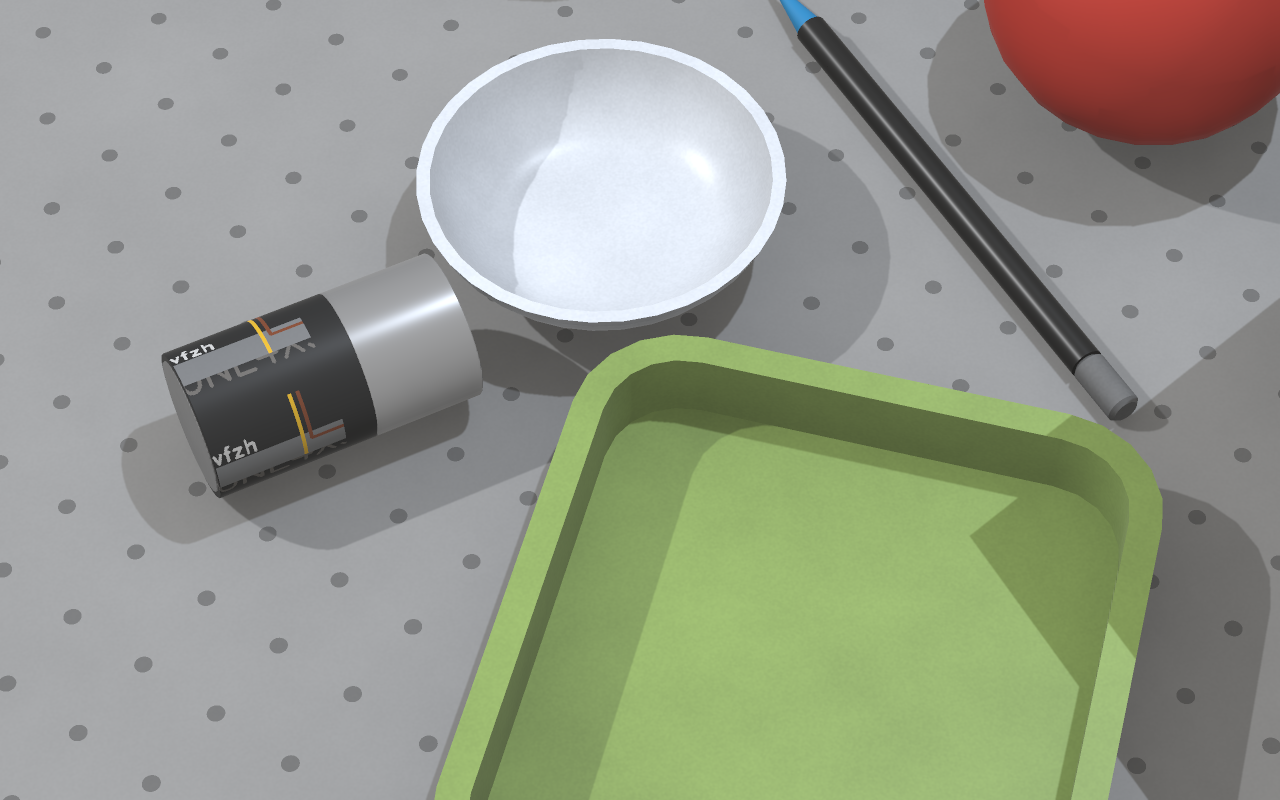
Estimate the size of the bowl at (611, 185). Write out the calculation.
True size ≈ 8.2 cm
Edge pixels: (417, 185), (785, 185)
Apparent size = 785 - 417 = 368 px
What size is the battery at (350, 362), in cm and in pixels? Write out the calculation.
True size ≈ 6.4 cm
Edge pixels: (183, 429), (465, 317)
Apparent size = √((465 - 183)² + (429 - 317)²) = 303 px
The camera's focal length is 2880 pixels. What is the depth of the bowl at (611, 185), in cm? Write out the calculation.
Depth = focal length × true size / apparent size = 2880 × 8.2 / 368 = 64.2 cm
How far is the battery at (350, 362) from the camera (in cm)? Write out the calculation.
Depth = focal length × true size / apparent size = 2880 × 6.4 / 303 = 60.8 cm
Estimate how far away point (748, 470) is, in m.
0.619
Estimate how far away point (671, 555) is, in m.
0.606
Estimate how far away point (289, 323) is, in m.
0.606
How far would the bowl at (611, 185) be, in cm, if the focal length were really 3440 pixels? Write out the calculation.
Depth = focal length × true size / apparent size = 3440 × 8.2 / 368 = 76.7 cm
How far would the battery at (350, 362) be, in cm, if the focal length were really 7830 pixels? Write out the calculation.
Depth = focal length × true size / apparent size = 7830 × 6.4 / 303 = 165.4 cm
